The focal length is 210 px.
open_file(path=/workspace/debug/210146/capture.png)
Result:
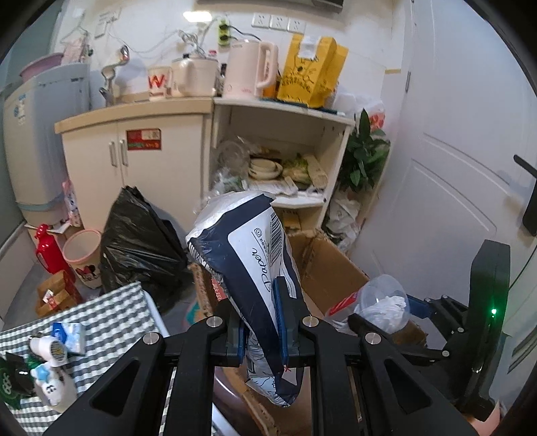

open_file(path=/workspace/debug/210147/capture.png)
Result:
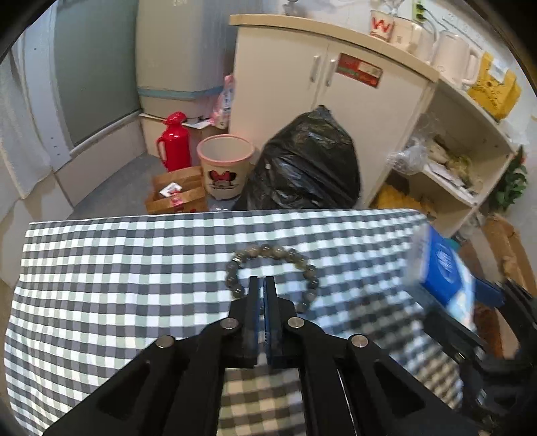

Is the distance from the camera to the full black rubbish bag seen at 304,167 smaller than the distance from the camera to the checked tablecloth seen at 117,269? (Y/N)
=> N
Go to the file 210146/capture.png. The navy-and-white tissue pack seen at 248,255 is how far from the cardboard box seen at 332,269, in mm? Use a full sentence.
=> A straight line from the cardboard box seen at 332,269 to the navy-and-white tissue pack seen at 248,255 would be 297 mm long.
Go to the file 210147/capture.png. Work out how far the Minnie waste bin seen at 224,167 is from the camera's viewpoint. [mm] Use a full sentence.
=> In camera coordinates, the Minnie waste bin seen at 224,167 has a depth of 769 mm.
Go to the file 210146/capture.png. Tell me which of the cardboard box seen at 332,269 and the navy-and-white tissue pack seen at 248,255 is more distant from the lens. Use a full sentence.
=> As for the cardboard box seen at 332,269 and the navy-and-white tissue pack seen at 248,255, the farther away is the cardboard box.
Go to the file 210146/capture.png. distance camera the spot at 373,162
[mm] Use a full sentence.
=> From the lens, the spot at 373,162 is about 783 mm away.
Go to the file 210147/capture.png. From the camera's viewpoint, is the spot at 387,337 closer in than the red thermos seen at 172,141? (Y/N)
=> Y
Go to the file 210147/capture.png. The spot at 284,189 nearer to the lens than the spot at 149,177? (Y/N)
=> Y
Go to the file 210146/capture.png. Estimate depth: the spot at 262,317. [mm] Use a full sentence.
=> The spot at 262,317 has a depth from the camera of 78 mm.
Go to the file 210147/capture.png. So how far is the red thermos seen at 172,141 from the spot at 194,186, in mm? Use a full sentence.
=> The Euclidean distance from the red thermos seen at 172,141 to the spot at 194,186 measures 287 mm.
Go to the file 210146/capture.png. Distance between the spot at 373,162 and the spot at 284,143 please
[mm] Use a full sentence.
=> The straight-line distance between the spot at 373,162 and the spot at 284,143 is 464 mm.
